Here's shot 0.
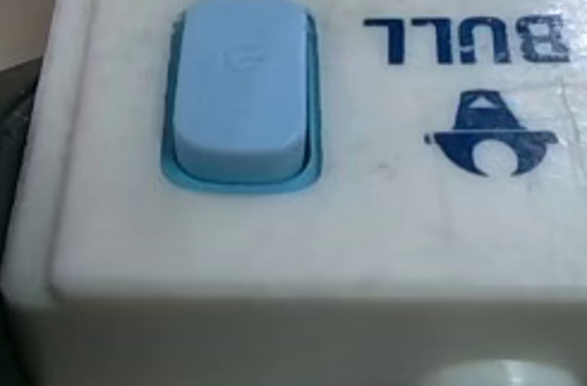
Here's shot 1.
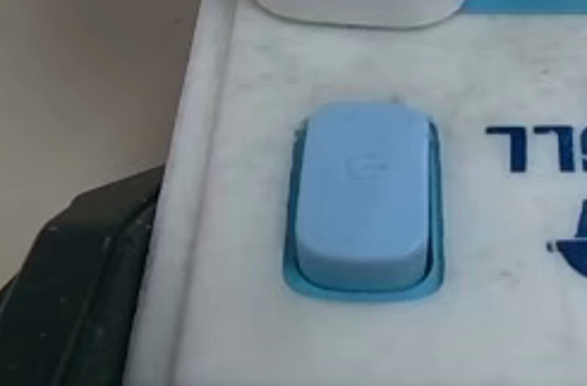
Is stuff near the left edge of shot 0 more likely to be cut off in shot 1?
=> no
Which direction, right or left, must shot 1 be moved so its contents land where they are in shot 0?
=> left
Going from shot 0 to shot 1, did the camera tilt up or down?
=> up
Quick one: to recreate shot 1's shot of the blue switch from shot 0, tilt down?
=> no
